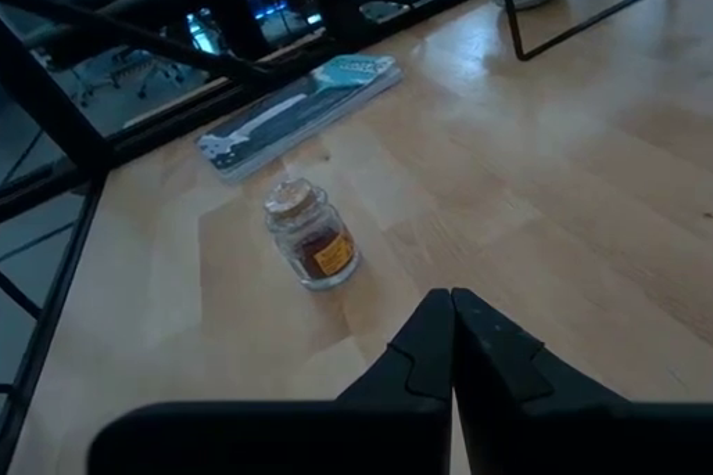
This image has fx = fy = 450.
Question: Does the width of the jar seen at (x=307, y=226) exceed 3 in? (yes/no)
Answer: no

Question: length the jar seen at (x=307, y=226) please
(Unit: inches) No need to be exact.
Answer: 3 in

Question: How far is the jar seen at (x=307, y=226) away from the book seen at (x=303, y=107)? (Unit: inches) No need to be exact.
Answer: 11 in

